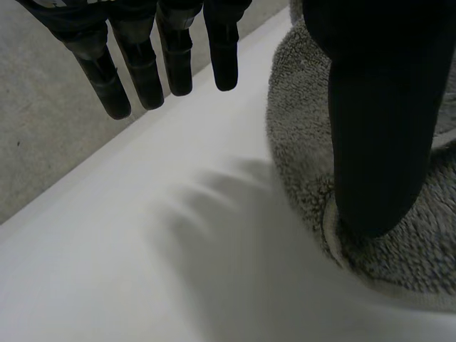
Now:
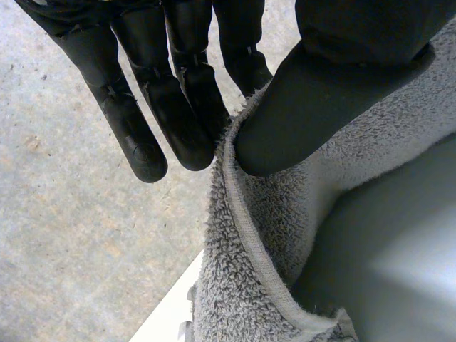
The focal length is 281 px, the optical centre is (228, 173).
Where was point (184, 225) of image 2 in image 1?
[43, 147]
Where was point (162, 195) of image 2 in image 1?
[20, 108]
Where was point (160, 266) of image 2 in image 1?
[5, 187]
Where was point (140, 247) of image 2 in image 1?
out of view
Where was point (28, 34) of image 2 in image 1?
out of view
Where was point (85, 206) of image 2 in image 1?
out of view
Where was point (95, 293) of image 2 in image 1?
out of view
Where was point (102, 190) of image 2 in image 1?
out of view
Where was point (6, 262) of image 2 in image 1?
out of view
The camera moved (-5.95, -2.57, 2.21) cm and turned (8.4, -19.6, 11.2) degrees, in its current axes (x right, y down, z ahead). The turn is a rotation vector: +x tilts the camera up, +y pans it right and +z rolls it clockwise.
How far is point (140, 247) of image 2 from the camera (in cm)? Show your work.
Match in image 1: out of view, so can't triangulate
Depth ≈ 60.0 cm
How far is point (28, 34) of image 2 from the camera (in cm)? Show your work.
Match in image 1: out of view, so can't triangulate
Depth ≈ 56.5 cm
